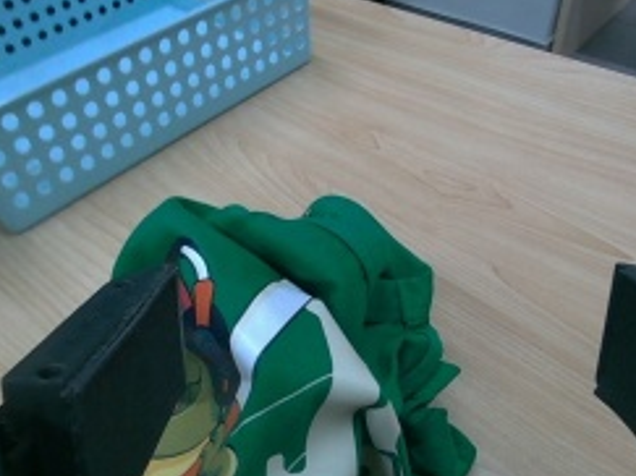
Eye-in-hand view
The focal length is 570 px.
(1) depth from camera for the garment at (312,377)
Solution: approximately 14.4 cm
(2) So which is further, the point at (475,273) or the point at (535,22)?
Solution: the point at (535,22)
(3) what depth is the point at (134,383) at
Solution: approximately 7.8 cm
